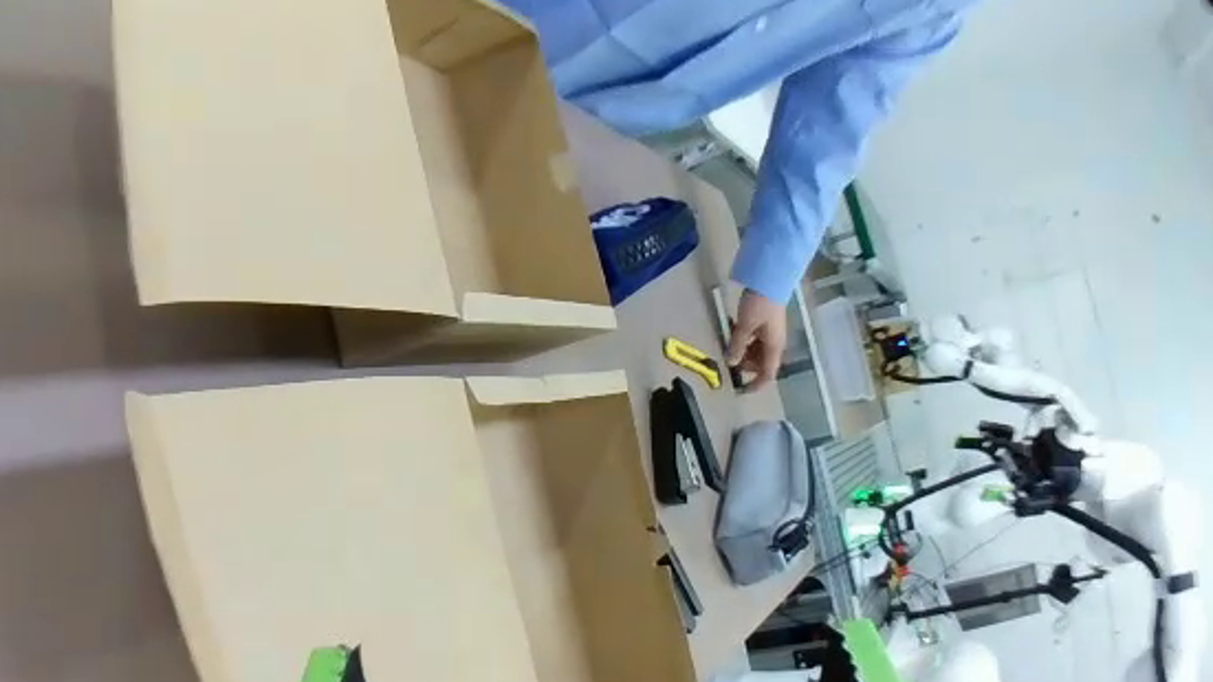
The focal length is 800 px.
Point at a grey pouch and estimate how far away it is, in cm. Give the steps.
Location: (765, 513)
Edges: (723, 497), (811, 508)
Size in the image = sqrt((811 - 723)^2 + (508 - 497)^2) = 89 px
Actual size ≈ 10.0 cm
Depth = focal length * actual size / size in the image = 800 * 10.0 / 89 = 89.9 cm
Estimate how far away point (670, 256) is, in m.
0.720
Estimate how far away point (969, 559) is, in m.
2.651
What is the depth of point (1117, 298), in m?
2.524
